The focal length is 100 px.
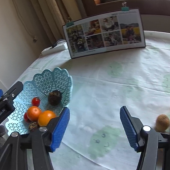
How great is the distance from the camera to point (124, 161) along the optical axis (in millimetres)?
119

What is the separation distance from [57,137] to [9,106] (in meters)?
0.082

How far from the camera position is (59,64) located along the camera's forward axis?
1.357ft

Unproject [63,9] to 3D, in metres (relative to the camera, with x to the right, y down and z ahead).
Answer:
(-0.187, -0.586, 0.640)

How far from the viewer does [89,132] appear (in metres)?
0.179

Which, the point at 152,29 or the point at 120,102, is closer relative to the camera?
the point at 120,102

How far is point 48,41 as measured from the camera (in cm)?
90.3

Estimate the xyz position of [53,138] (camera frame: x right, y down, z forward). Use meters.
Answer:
(-0.026, 0.042, 0.071)

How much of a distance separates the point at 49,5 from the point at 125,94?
84.4 centimetres

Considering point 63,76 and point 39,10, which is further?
point 39,10

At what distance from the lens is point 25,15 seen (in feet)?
2.121

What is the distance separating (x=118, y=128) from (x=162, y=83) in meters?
0.140

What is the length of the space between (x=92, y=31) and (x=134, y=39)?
5.93 inches

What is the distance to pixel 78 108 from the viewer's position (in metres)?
0.228

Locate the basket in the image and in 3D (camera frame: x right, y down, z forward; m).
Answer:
(55, 78), at (-0.084, -0.018, 0.287)

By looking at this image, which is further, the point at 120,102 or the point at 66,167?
the point at 120,102

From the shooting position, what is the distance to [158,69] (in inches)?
8.47

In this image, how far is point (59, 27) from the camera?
743 millimetres
